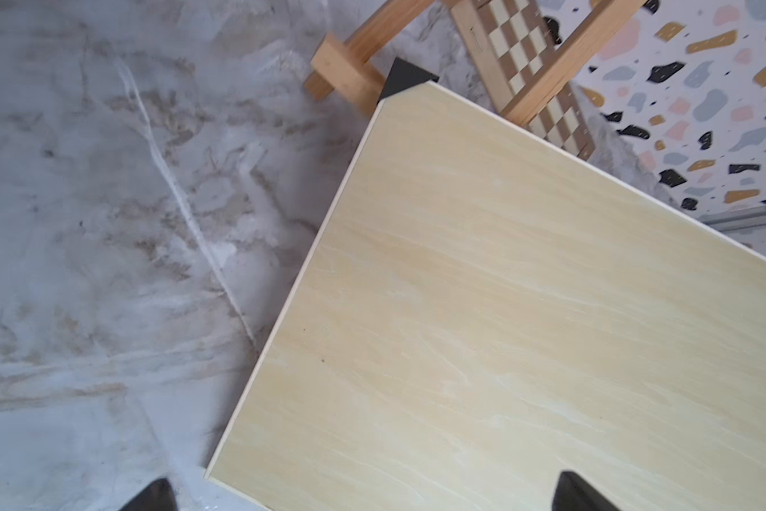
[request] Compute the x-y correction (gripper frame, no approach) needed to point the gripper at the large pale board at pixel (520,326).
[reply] 3.8 in right / 2.1 in down.
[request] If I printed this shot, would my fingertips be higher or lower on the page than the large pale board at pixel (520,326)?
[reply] Lower.
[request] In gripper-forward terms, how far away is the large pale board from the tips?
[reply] ~5.7 in.
